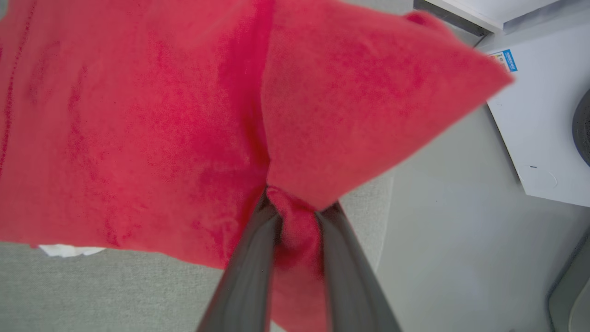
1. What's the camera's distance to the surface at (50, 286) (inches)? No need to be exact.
5 inches
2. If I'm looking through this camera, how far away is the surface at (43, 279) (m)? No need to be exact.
0.14 meters
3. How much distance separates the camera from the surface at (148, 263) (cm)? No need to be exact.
16 centimeters
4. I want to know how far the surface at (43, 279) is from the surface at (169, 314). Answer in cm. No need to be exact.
8 centimeters
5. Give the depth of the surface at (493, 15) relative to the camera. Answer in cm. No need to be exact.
60 centimeters
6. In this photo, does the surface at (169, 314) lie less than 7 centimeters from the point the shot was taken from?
no
